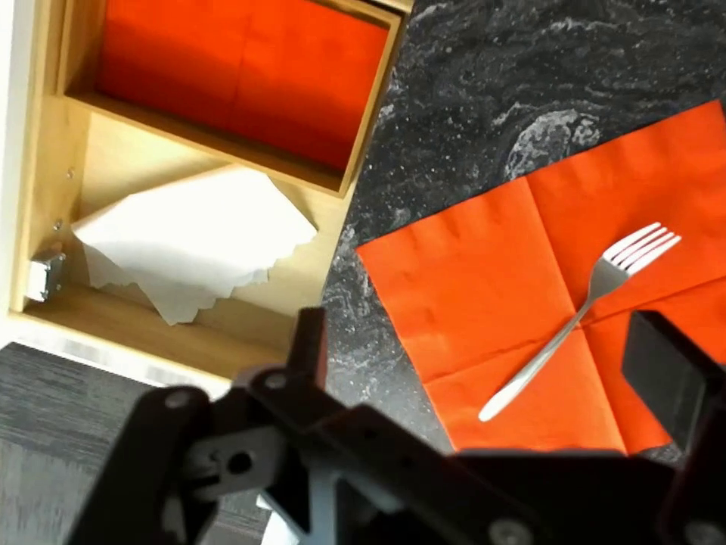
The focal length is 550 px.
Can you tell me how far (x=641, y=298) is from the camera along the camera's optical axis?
15.56 inches

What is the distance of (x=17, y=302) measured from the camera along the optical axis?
1.750ft

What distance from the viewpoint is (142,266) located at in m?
0.585

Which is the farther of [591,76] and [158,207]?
[158,207]

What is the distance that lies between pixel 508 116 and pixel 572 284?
0.425ft

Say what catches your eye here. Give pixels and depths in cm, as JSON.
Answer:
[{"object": "fork", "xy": [563, 332], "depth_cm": 40.6}]

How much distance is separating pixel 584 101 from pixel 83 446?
1.726 m

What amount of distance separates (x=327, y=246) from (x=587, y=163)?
0.910 feet

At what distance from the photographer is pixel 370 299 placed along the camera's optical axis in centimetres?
41.5

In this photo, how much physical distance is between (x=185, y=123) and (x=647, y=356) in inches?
18.65

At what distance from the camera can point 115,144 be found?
1.802ft

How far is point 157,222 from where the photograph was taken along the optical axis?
56.0 cm

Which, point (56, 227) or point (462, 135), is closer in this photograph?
point (462, 135)

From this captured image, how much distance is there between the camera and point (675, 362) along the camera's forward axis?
0.133 metres

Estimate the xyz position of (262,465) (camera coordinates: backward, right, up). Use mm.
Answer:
(-116, -21, -40)

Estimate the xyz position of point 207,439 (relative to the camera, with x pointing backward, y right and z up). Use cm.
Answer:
(-10.8, -3.0, -3.2)

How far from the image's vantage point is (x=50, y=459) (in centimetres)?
167.1
